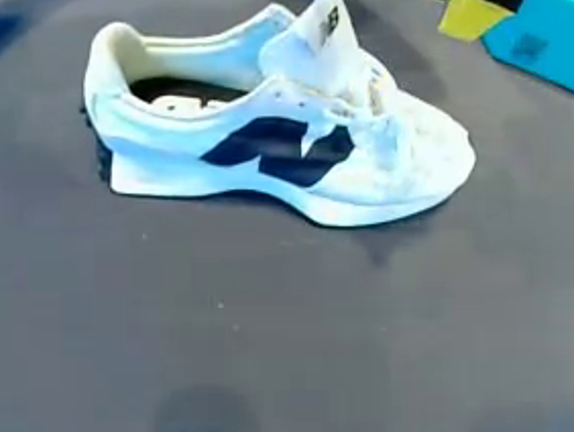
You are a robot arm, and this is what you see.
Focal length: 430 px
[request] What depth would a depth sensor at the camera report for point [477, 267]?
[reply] It's roughly 13.2 inches from the lens.
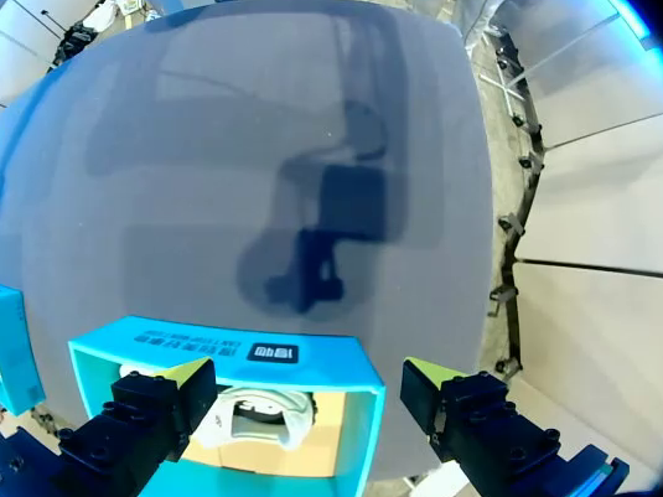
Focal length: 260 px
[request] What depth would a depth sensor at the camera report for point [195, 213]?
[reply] It's roughly 13.2 inches from the lens.
